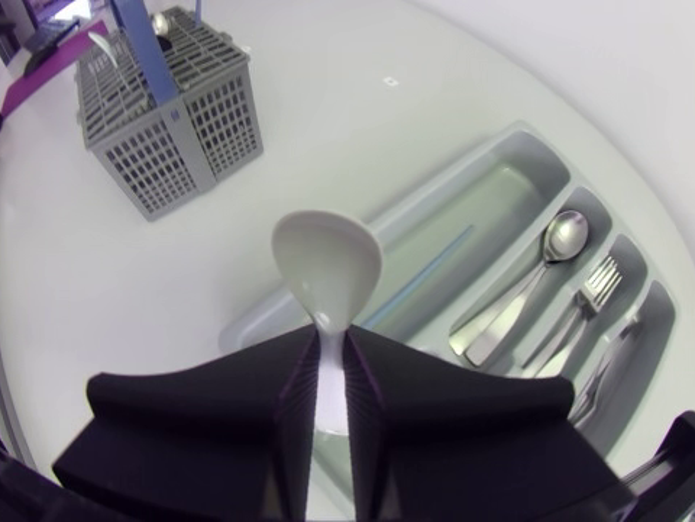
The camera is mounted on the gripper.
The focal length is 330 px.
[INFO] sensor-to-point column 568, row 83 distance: 15.7 inches.
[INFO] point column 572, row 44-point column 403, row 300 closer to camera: Point column 403, row 300.
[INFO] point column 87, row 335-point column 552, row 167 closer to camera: Point column 87, row 335.
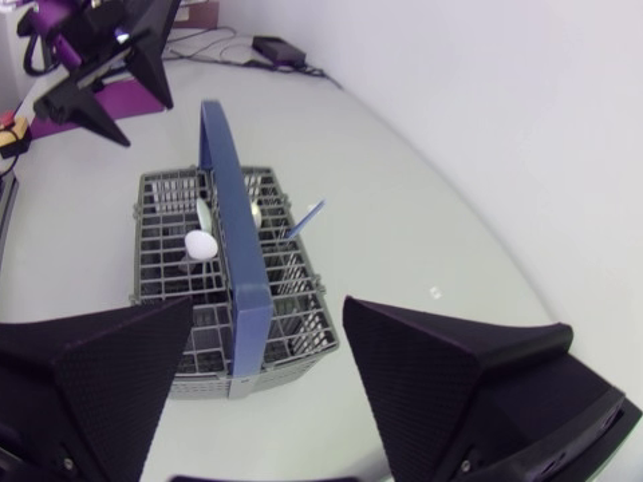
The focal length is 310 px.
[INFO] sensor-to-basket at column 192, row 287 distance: 8.6 inches.
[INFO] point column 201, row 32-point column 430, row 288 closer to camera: Point column 430, row 288.
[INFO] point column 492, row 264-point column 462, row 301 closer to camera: Point column 462, row 301.
